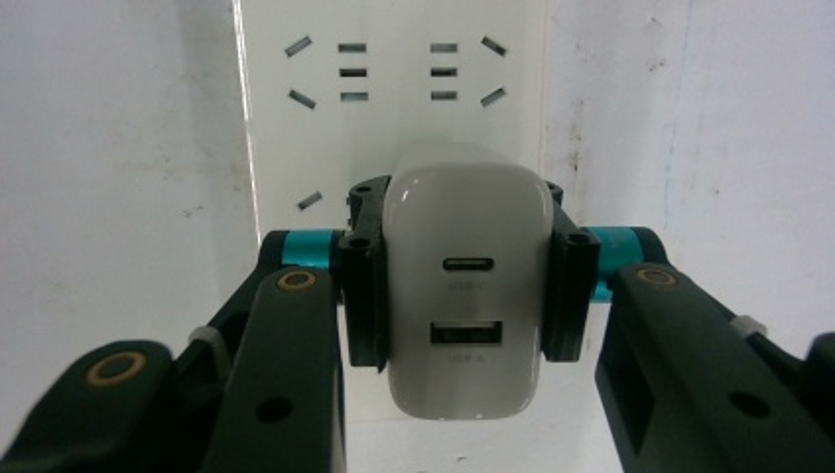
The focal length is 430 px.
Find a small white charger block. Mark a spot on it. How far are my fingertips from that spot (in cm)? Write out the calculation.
Where the fingertips would meet: at (450, 261), depth ≈ 11.2 cm
Small white charger block: at (467, 205), depth ≈ 8.2 cm
Ahead = object depth - fingertip depth = 8.2 - 11.2 = -3.0 cm
Right of the fingertips ≈ 0.1 cm
Down from the fingertips ≈ -1.2 cm
Distance = sqrt(ahead^2 + right^2 + down^2) = sqrt((-3.0)^2 + 0.1^2 + (-1.2)^2) = 3.2 cm
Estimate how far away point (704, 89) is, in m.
0.159
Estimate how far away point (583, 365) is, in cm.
18.3
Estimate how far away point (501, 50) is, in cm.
12.0
